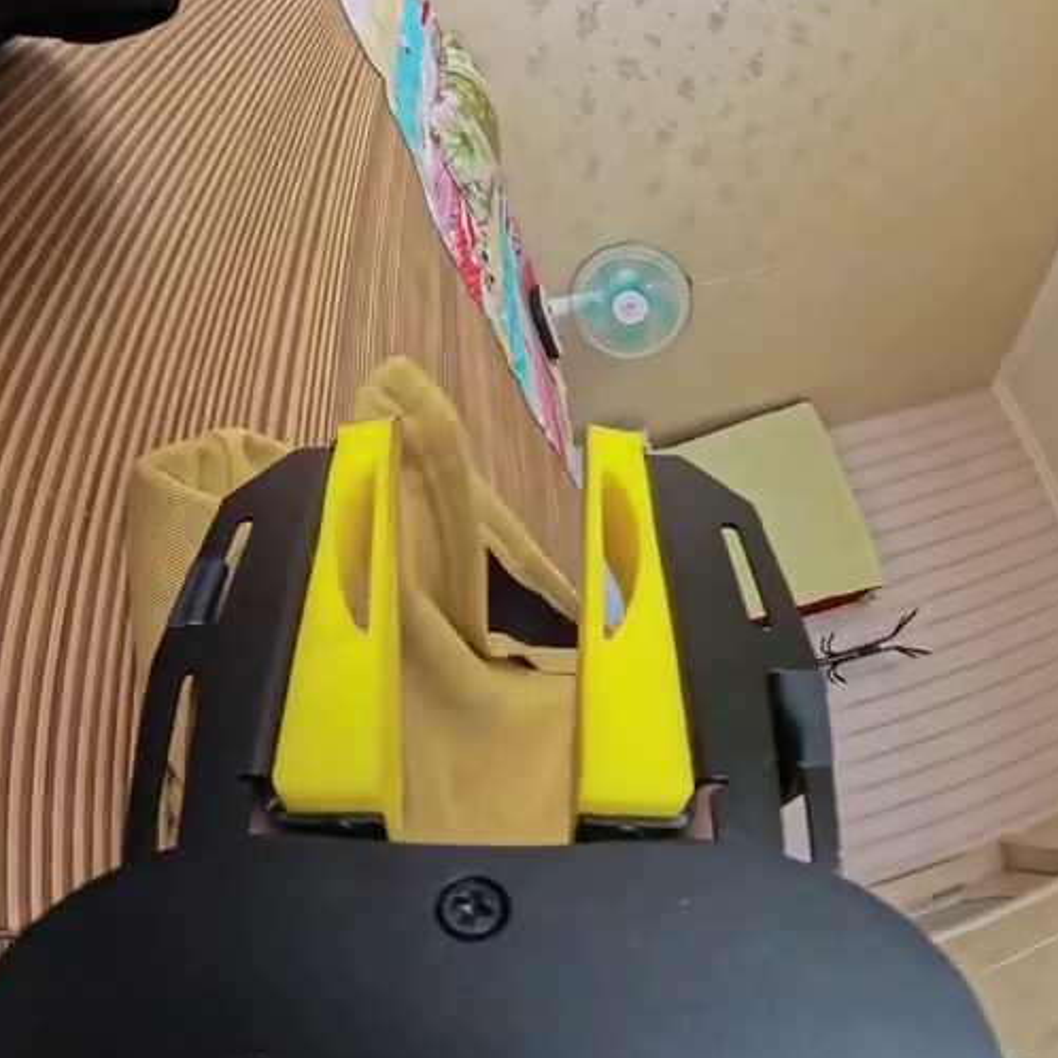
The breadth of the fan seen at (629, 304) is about 40.4 centimeters.
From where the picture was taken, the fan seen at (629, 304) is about 195.8 centimeters away.
